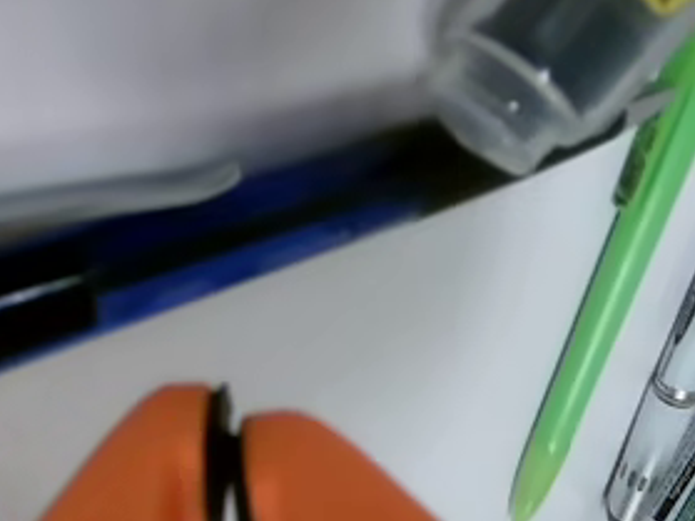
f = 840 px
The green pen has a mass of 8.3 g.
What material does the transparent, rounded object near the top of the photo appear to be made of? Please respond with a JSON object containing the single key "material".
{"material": "plastic"}
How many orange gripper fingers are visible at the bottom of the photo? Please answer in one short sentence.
There are two orange gripper fingers visible.
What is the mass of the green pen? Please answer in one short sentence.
The green pen has a mass of 8.3 g.
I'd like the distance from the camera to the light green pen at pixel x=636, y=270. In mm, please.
158 mm
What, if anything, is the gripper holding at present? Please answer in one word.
Nothing
